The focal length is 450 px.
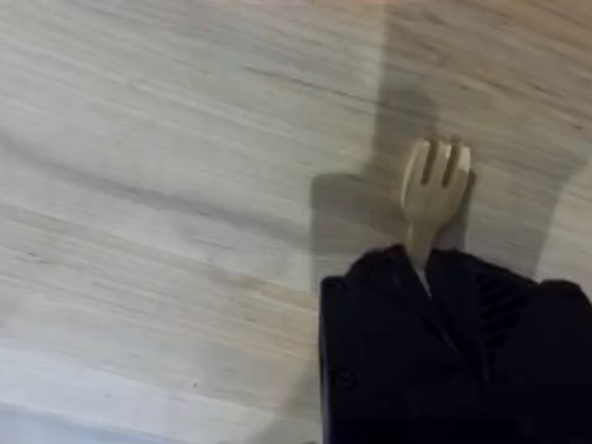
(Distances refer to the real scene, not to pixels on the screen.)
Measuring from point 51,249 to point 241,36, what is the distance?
0.131m

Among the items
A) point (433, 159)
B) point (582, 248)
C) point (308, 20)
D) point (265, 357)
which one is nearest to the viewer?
point (308, 20)

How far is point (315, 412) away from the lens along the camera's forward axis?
0.865ft

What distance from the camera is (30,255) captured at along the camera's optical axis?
212 millimetres

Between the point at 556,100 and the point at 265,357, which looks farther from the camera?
the point at 265,357

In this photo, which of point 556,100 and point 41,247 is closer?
point 556,100

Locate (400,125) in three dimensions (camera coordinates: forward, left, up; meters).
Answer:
(0.175, -0.041, 0.038)

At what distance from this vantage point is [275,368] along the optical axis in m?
0.246

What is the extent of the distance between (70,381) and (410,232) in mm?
203

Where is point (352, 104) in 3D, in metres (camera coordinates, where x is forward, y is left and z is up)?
(0.171, -0.022, 0.045)

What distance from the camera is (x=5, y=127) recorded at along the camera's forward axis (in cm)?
18.1

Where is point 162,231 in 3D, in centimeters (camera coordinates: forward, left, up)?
(20.3, 5.9, -0.4)

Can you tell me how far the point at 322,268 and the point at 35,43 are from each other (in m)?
0.143

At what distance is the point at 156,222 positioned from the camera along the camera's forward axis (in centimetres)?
20.1

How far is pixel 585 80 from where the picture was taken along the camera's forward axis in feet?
0.539

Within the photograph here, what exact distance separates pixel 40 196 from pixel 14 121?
0.107 feet

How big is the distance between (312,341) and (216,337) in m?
0.050

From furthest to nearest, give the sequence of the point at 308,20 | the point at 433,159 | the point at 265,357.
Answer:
the point at 265,357 → the point at 433,159 → the point at 308,20

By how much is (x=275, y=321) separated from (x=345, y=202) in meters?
0.075

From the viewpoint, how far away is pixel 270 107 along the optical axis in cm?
17.3

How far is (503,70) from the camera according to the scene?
163 millimetres

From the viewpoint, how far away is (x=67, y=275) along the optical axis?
21.7 centimetres

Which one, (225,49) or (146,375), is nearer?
(225,49)
